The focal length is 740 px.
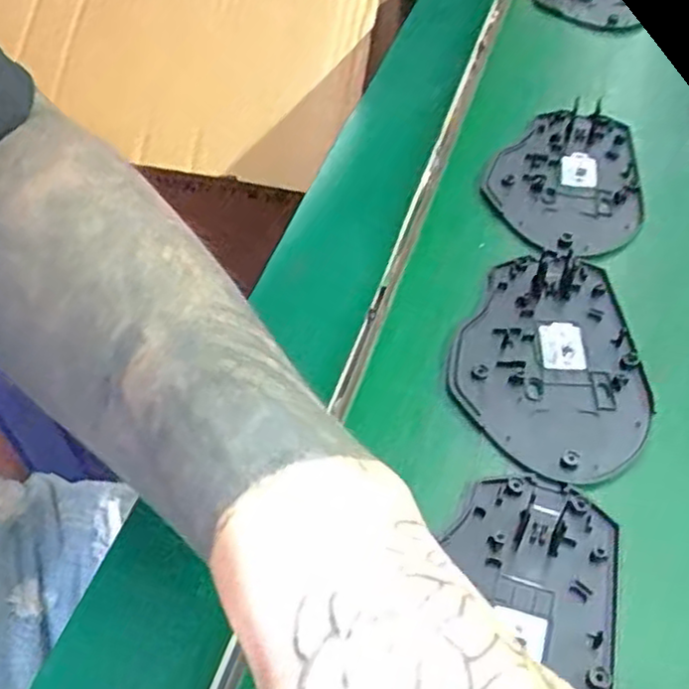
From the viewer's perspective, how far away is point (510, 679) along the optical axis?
5.83 inches

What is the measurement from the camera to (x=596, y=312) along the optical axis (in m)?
0.32

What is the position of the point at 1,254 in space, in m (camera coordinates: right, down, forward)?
(-0.105, -0.028, 0.228)

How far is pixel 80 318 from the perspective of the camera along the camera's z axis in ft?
0.69

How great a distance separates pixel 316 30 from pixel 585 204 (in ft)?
0.97

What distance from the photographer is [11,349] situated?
0.767 feet

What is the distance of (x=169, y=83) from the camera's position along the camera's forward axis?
0.61m

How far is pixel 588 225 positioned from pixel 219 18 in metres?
0.36

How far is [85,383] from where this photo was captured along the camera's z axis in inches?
8.14

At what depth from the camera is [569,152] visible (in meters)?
0.39

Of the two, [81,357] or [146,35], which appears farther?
[146,35]

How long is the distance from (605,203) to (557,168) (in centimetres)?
3.4

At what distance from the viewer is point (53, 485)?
0.43 m

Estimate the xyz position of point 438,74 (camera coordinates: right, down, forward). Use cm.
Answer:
(5.9, -17.0, 46.6)

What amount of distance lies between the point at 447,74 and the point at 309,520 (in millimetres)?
379

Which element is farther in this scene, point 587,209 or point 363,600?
point 587,209

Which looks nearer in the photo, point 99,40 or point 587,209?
point 587,209

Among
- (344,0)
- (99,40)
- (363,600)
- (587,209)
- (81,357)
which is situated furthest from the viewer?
(99,40)

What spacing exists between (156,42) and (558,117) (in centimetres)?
34.8

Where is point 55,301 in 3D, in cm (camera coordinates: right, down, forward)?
(-8.4, -1.3, 21.6)

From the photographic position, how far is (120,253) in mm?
220

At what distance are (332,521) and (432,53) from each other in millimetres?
382

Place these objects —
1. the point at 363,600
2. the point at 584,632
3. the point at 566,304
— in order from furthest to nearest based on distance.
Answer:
the point at 566,304
the point at 584,632
the point at 363,600
